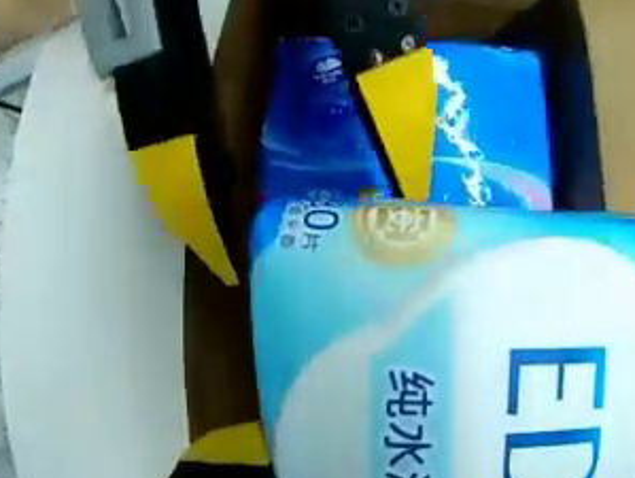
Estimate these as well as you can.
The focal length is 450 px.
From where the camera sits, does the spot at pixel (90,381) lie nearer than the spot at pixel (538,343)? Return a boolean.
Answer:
False
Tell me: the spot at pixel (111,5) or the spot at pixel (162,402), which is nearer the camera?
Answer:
The spot at pixel (111,5).
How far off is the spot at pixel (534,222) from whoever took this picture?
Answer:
~7.1 cm.
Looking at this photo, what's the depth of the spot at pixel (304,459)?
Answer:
~7.1 cm.
